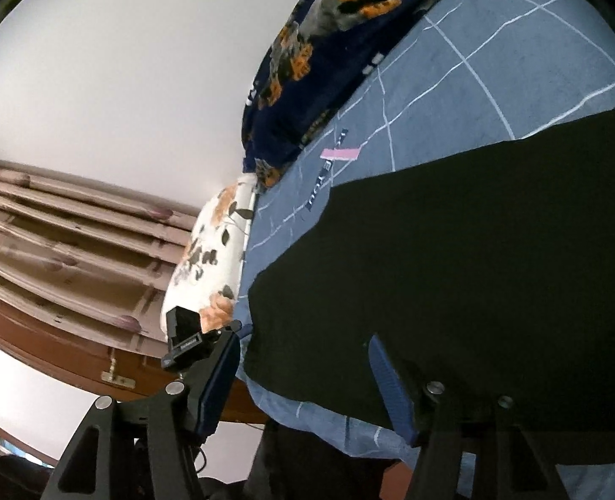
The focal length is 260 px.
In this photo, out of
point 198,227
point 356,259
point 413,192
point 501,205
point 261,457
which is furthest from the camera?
point 198,227

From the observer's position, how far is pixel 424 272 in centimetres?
16.1

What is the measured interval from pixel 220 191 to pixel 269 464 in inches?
39.93

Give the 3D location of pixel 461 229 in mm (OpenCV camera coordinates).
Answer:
(96, -14, 143)

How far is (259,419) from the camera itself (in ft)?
3.546

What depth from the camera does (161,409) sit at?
0.059 meters

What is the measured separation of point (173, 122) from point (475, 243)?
2.925ft

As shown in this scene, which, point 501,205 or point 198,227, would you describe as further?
point 198,227

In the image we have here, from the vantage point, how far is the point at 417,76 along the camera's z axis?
0.772 ft

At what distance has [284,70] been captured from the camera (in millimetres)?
418

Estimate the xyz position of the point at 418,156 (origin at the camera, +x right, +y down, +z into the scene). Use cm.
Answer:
(10.2, -8.8, 21.5)

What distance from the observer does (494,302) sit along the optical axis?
0.111m

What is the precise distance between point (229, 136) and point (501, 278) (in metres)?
0.846

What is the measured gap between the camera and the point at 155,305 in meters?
1.010

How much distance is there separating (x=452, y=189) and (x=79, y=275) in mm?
1393

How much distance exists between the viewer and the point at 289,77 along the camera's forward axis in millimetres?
410

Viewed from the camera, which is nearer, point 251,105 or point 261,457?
point 261,457

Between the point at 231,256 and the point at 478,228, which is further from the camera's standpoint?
the point at 231,256

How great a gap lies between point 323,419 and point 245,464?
4.141 feet

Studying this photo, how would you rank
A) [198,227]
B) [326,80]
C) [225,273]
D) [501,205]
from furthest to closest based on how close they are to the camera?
[198,227] > [225,273] > [326,80] > [501,205]

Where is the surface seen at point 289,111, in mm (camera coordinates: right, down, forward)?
(-34, -272, 458)

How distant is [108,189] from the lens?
1002 millimetres

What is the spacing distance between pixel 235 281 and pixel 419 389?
27.68 inches
